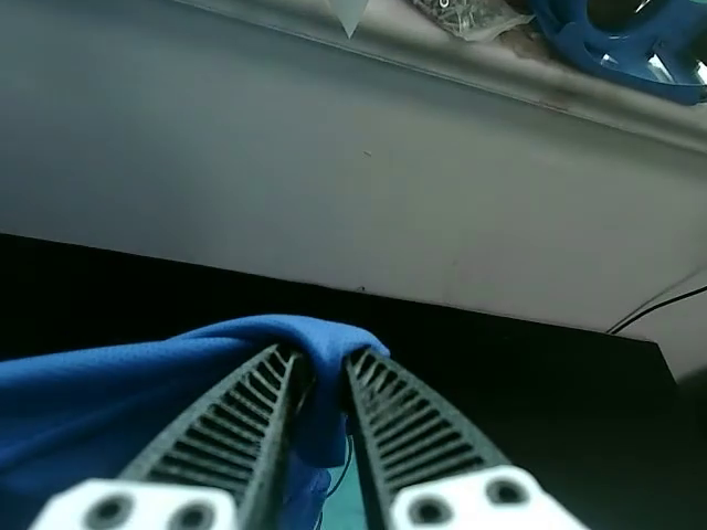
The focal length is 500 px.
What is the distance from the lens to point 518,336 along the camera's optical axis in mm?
514

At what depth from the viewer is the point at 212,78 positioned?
32.5 cm

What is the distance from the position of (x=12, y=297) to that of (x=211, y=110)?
0.219 m

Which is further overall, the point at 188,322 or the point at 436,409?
the point at 188,322

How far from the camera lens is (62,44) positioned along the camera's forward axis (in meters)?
0.305

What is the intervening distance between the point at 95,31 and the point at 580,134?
32.4cm

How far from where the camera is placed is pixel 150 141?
364 mm

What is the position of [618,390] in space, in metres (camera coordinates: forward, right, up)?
(0.507, 0.255, -0.127)

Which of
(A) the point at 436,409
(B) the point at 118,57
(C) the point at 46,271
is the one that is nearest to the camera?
(A) the point at 436,409

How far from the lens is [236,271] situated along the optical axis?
0.467m

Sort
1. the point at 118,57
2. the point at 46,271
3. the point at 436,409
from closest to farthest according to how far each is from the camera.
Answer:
the point at 436,409
the point at 118,57
the point at 46,271

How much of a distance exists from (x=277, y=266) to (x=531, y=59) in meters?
0.282

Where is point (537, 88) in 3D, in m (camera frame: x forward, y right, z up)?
(0.325, 0.111, 0.115)

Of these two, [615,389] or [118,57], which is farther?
[615,389]

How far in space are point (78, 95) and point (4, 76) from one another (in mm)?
46

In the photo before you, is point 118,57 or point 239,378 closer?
point 239,378

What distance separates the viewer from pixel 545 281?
0.497m

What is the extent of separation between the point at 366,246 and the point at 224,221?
12.6 centimetres

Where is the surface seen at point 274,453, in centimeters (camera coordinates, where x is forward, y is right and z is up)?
(9.0, -1.7, -3.4)

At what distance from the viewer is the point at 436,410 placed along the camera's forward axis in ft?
0.317

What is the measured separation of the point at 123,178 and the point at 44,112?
0.224 feet

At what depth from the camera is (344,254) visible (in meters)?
0.464

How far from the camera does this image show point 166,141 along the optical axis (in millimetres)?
364
